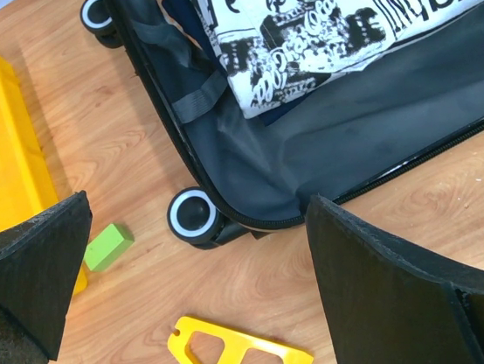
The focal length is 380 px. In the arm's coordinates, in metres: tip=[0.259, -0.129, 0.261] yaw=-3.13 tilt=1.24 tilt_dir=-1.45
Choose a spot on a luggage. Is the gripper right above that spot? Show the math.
Luggage: at (397, 111)
Going straight down, the gripper lands at: (274, 254)
Offset right in the picture: about 0.118 m
Offset up in the picture: about 0.112 m
Picture right, in the arm's axes = (cos(yaw), sin(yaw)) = (cos(-3.13), sin(-3.13)) = (-1.000, -0.012)
Picture up, in the arm's axes = (-sin(yaw), cos(yaw)) = (0.012, -1.000)
Move = offset right * picture right + offset up * picture up = 0.118 * (-1.000, -0.012) + 0.112 * (0.012, -1.000) = (-0.117, -0.113) m
Target = tip + move = (0.259, -0.129) + (-0.117, -0.113) = (0.142, -0.242) m
Length of the move = sqrt((-0.117)^2 + (-0.113)^2) = 0.163 m
Lined up (within 0.02 m)? 0.163 >= 0.02, so no
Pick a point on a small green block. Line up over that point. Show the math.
Small green block: at (106, 248)
Going straight down, the gripper lands at: (274, 254)
Offset right in the picture: about -0.171 m
Offset up in the picture: about 0.007 m
Picture right, in the arm's axes = (cos(yaw), sin(yaw)) = (cos(-3.13), sin(-3.13)) = (-1.000, -0.012)
Picture up, in the arm's axes = (-sin(yaw), cos(yaw)) = (0.012, -1.000)
Move = offset right * picture right + offset up * picture up = -0.171 * (-1.000, -0.012) + 0.007 * (0.012, -1.000) = (0.171, -0.005) m
Target = tip + move = (0.259, -0.129) + (0.171, -0.005) = (0.430, -0.134) m
Length of the move = sqrt(0.171^2 + (-0.005)^2) = 0.171 m
Already lined up (within 0.02 m)? 0.171 >= 0.02, so no
